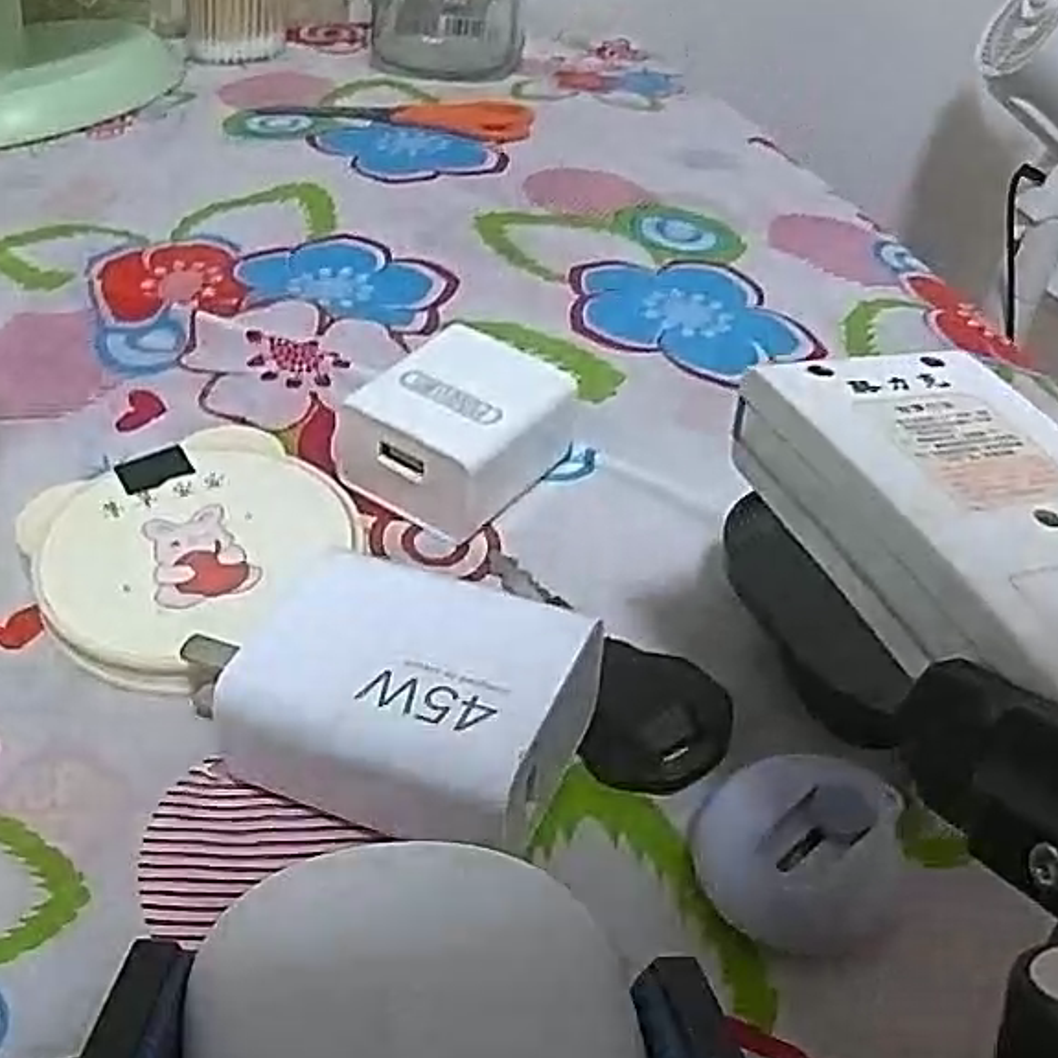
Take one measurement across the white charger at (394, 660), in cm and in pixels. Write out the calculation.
Actual span ≈ 4.8 cm
Opposite edges: (347, 819), (421, 570)
Span in the image = √((421 − 347)² + (819 − 570)²) = 260 px
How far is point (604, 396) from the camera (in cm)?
30.4
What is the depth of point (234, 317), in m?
0.333
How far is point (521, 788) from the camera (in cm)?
18.2
